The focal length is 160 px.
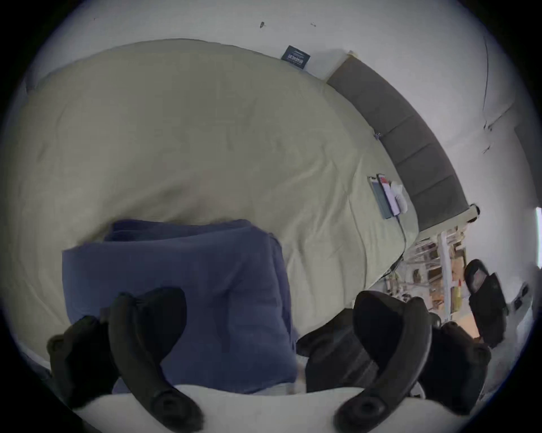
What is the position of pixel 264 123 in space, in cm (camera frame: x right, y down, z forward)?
(-1.3, -18.0, 27.5)

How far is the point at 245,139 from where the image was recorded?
9.37 inches

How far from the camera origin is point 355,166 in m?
0.40

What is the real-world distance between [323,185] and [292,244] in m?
0.14

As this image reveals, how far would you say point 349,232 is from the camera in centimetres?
28.7

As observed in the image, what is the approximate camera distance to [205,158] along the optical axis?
0.19 metres

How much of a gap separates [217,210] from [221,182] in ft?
0.12

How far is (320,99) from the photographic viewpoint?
1.651 ft

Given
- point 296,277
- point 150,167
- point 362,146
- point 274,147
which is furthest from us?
point 362,146

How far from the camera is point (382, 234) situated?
1.186 feet

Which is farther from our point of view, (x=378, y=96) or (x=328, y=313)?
(x=378, y=96)

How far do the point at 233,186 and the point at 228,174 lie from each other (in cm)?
1.8

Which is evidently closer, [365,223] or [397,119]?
[365,223]

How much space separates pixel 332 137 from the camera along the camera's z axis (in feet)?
1.30

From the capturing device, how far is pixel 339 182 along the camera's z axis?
0.32 m

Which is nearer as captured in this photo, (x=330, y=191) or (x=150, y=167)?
(x=150, y=167)

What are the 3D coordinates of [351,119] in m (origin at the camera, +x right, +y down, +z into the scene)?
(0.349, -0.430, 0.563)

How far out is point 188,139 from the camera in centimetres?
18.8

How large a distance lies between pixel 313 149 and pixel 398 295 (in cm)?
158.6

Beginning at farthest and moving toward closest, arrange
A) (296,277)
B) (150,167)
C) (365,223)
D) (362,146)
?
(362,146) > (365,223) > (296,277) > (150,167)

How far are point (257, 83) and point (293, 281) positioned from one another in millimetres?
484

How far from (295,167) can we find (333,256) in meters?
0.17

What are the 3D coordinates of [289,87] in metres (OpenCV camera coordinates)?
(0.061, -0.436, 0.422)
